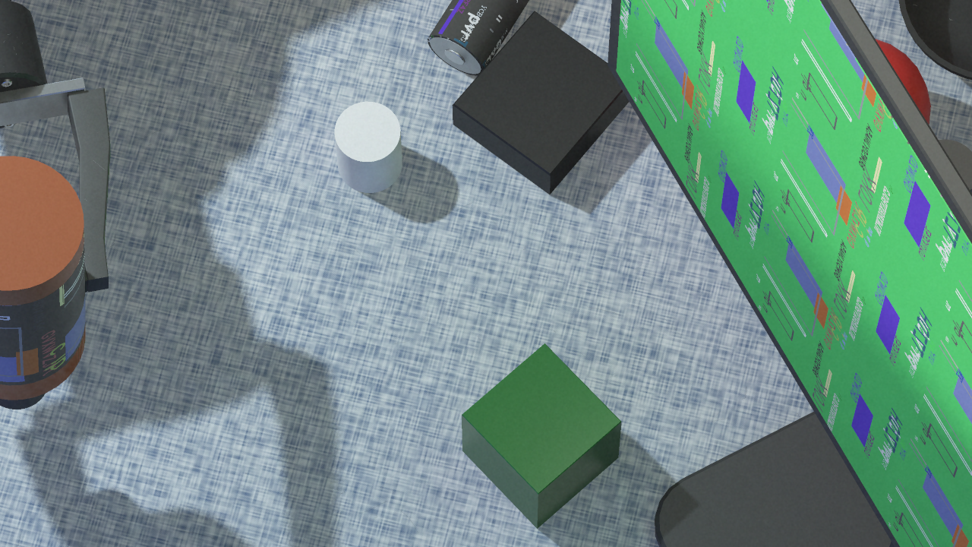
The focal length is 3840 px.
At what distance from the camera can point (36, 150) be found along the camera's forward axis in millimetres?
1926

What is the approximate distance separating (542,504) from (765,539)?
0.11m

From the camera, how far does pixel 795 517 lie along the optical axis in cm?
184.4

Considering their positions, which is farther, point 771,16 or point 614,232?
point 614,232

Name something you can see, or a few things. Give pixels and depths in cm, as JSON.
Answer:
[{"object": "box", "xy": [540, 102], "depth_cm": 190.7}]

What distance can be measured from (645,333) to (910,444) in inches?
10.30

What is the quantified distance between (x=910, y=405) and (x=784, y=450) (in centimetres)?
23.6

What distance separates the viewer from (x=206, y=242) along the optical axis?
6.259 feet

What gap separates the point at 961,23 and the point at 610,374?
0.853ft

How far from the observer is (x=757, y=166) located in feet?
5.50

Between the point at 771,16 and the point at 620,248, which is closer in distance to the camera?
the point at 771,16

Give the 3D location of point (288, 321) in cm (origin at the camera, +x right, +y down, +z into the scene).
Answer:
(-9.8, 2.4, 189.2)

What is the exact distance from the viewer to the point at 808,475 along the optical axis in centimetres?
185.2

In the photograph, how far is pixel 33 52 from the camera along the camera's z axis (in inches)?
69.62

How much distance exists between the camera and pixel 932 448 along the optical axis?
1.62 m

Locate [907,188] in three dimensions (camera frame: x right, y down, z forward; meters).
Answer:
(0.163, -0.033, 1.483)

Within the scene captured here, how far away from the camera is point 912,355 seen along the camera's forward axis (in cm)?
158.5

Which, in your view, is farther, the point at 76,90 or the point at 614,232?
the point at 614,232
